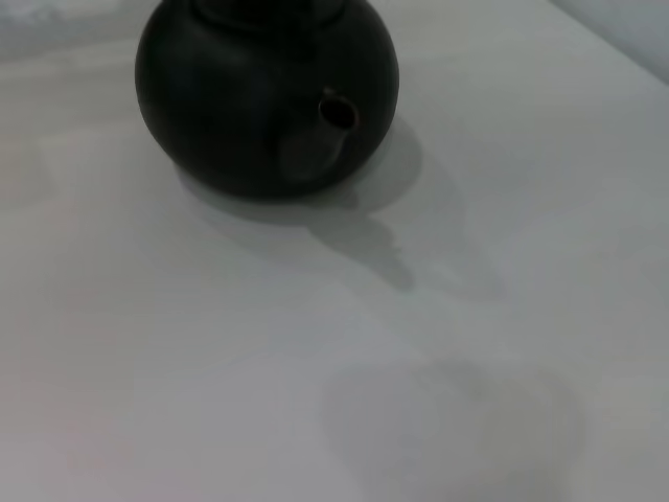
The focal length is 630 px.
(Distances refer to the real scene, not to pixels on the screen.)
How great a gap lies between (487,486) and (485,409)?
3.0cm

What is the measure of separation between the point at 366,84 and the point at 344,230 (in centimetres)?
6.8

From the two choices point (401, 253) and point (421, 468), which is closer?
point (421, 468)

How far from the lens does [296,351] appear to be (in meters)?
0.251

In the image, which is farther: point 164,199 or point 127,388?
point 164,199

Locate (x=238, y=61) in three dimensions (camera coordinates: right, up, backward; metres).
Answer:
(-0.042, 0.078, -0.259)

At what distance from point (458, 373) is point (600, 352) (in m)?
0.061

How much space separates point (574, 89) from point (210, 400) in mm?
303

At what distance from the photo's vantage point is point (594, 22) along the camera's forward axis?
0.461 metres

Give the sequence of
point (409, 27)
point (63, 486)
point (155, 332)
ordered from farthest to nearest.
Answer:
point (409, 27) → point (155, 332) → point (63, 486)

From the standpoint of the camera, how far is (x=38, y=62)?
15.39 inches

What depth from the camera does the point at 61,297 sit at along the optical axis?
10.42 inches

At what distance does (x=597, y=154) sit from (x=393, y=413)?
0.207 m

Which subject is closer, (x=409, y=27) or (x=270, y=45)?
(x=270, y=45)

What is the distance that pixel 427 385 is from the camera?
244mm

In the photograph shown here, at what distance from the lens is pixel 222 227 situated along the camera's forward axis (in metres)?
0.299

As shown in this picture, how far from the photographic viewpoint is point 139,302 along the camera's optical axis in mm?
265

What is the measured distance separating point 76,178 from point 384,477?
0.692 feet

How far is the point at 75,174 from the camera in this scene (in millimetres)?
320

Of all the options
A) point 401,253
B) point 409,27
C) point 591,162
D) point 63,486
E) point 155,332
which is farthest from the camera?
point 409,27

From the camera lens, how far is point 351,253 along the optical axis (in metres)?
0.292

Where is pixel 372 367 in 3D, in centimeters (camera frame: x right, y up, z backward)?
(1.2, -4.5, -24.8)

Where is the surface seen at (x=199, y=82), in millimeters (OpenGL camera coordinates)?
(-59, 71, -265)
